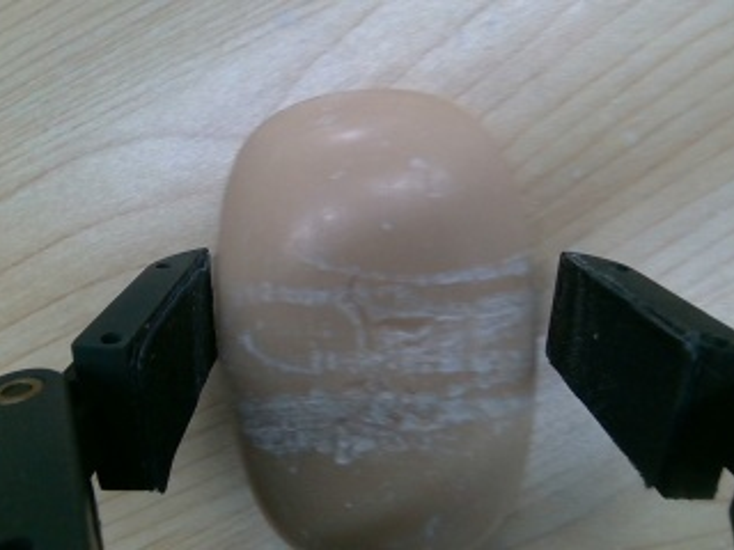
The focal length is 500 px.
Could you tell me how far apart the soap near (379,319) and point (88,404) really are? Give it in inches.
1.6
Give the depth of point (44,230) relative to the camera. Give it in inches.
4.0
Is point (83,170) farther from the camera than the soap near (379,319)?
Yes
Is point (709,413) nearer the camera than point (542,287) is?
Yes
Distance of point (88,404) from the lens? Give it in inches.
2.4
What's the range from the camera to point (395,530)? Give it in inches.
3.3
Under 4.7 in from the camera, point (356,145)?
Yes
